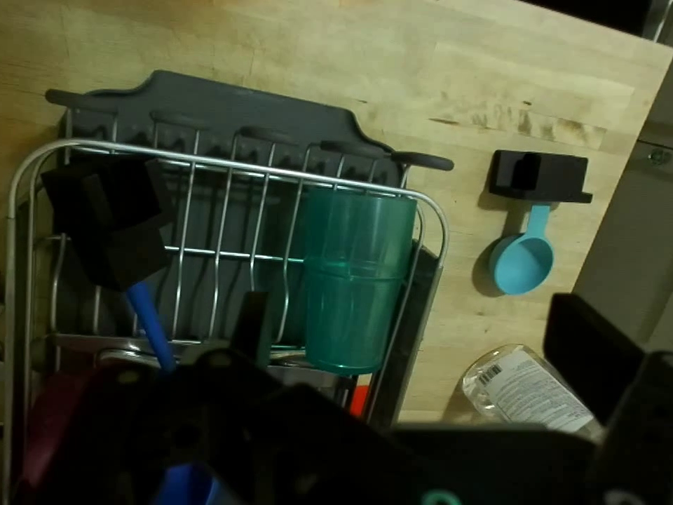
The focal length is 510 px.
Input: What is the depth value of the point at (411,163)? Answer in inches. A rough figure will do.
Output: Depth: 19 inches.
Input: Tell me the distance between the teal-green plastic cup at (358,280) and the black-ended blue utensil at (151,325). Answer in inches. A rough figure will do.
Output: approx 6 inches
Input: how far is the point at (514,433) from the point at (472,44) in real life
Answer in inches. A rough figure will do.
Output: About 18 inches.
